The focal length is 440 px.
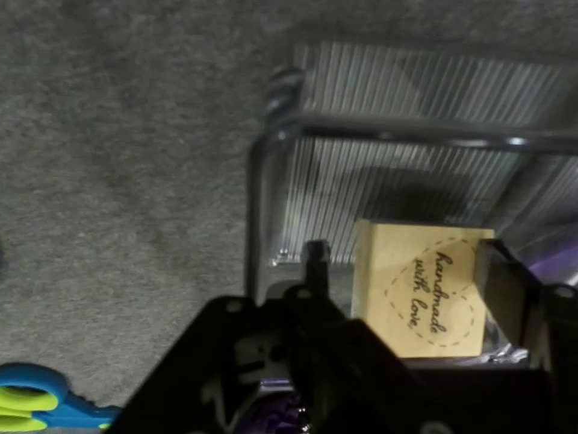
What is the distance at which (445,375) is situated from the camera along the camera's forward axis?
91mm

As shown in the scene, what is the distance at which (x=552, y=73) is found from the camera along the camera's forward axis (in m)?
0.136

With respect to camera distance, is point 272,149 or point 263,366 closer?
point 263,366

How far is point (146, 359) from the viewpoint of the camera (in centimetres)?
27.2

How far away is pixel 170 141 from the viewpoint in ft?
0.502

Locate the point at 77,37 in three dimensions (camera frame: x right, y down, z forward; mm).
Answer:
(-57, -49, 126)

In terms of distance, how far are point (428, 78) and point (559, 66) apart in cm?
4.2

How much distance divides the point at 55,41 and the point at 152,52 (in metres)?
0.025

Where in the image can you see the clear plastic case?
(453, 138)

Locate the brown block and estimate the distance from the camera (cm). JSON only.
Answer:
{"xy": [424, 290], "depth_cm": 15.4}

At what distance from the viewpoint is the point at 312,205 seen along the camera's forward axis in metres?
0.173

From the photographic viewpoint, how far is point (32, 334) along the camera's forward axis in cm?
24.4

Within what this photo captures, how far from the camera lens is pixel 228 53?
0.426 feet

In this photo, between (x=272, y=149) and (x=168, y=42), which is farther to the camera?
(x=272, y=149)

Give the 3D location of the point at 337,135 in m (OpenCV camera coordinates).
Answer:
(0.016, -0.027, 0.148)

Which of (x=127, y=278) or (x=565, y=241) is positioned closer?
(x=565, y=241)

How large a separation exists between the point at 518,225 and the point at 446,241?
53 millimetres

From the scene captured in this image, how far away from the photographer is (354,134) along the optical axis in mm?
148

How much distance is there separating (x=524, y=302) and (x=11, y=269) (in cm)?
20.4
